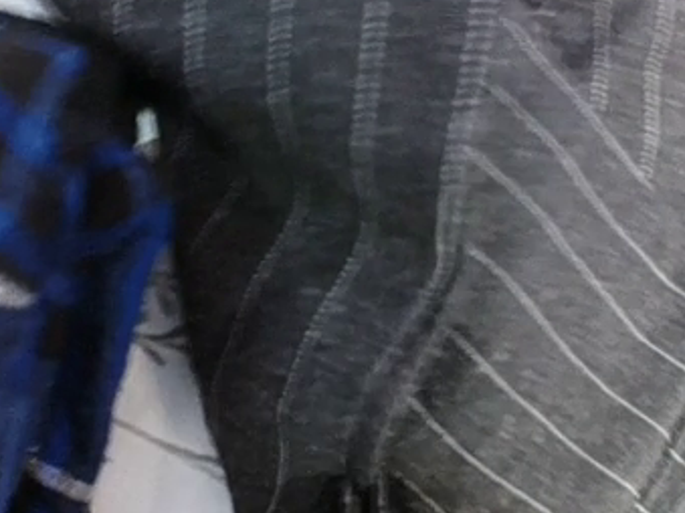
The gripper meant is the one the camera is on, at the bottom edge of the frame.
Operator: After going 20 millimetres forward, am I still short of the cloth located at (574,11)?
Robot: yep
Operator: how far left right up down to get on the cloth located at (574,11)
I need it in millimeters. Just the number. Use signs: + is right and down.
Robot: [36, -61]
